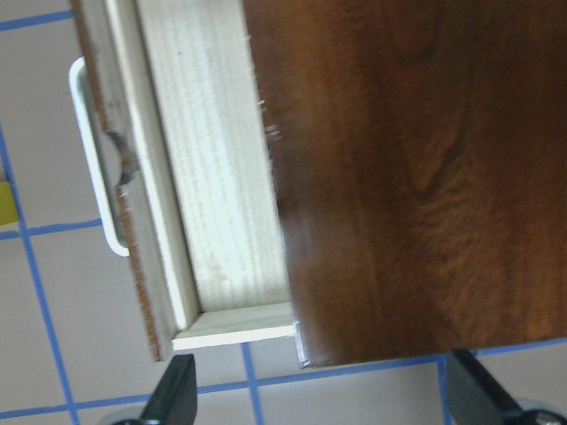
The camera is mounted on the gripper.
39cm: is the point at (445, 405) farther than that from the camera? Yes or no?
Yes
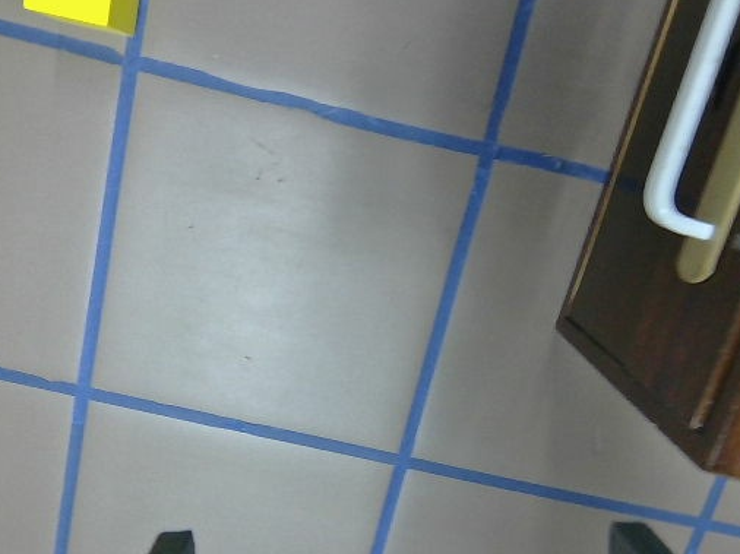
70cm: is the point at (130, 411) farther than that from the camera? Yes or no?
No
